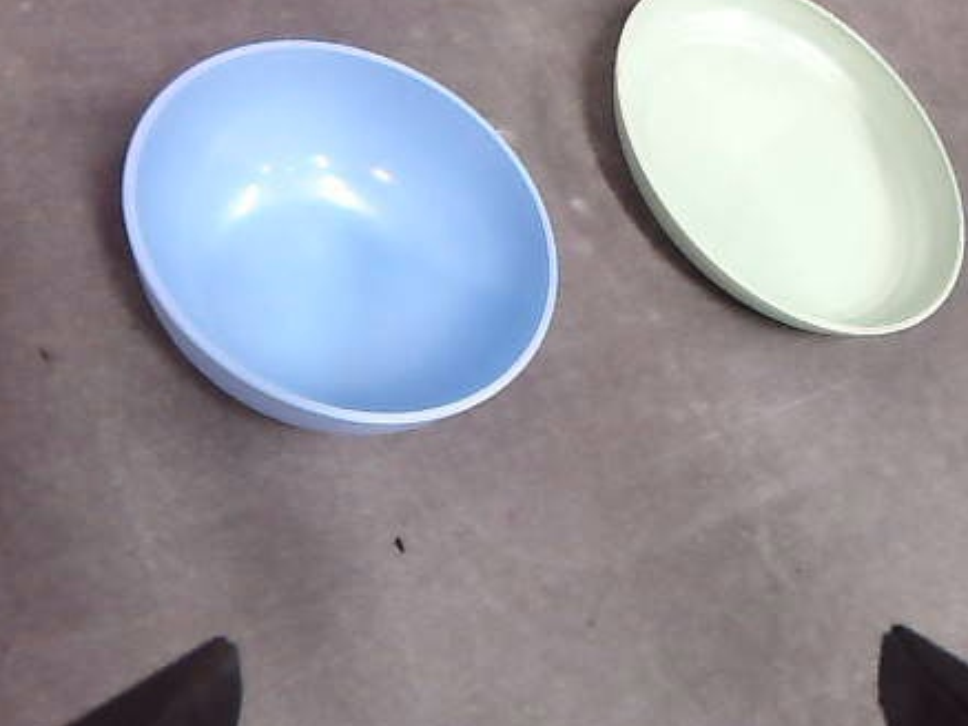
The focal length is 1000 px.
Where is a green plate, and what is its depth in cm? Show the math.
Pixel: (791, 164)
Edges: (636, 8), (935, 307)
Span in pixels = sqrt((935 - 636)^2 + (307 - 8)^2) = 423 px
True span: about 19.9 cm
Depth = focal length * true span / span in pixels = 1000 * 19.9 / 423 = 47.0 cm
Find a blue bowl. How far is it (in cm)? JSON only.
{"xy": [342, 235], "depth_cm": 36.2}
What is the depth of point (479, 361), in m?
0.339
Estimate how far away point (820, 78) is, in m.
0.537
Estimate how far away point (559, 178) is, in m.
0.436
